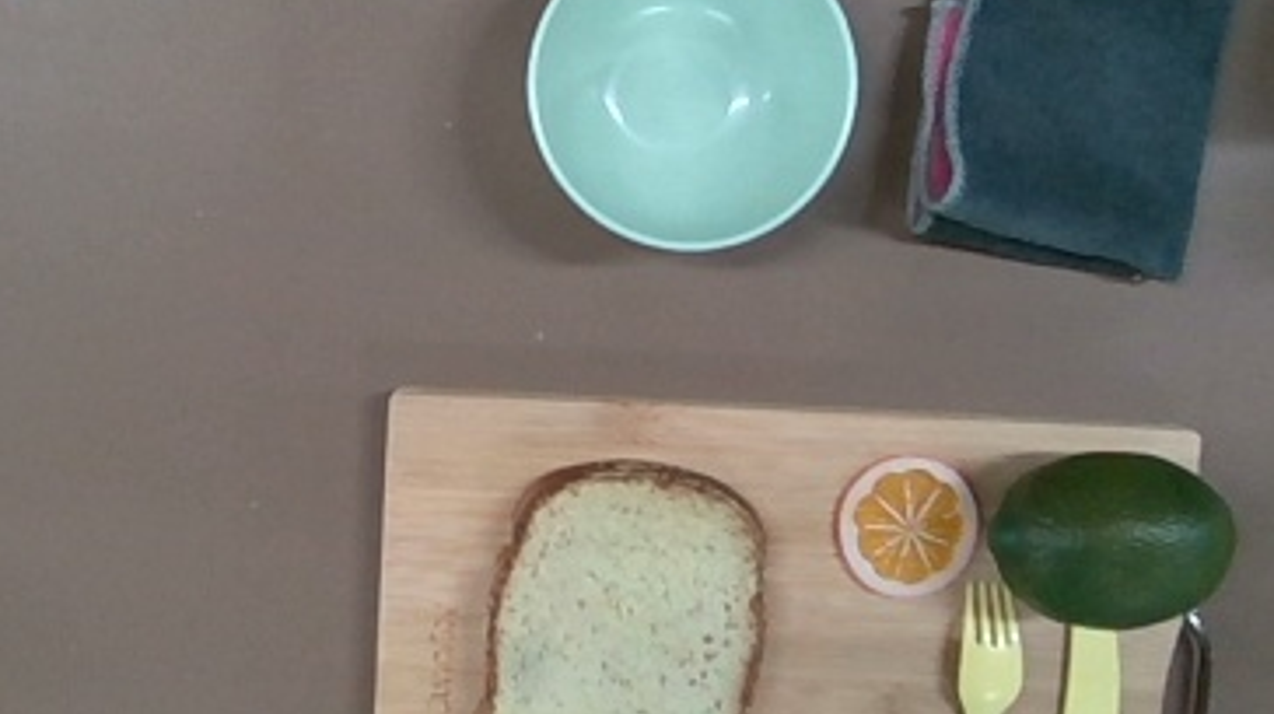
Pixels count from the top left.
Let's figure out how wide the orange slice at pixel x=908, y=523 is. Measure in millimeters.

roughly 56 mm

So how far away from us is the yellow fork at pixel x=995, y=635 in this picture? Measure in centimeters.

roughly 54.1 cm

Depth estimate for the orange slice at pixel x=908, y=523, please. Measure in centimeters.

roughly 54.0 cm

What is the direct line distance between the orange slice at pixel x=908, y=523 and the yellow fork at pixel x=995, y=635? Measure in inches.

roughly 2.3 in

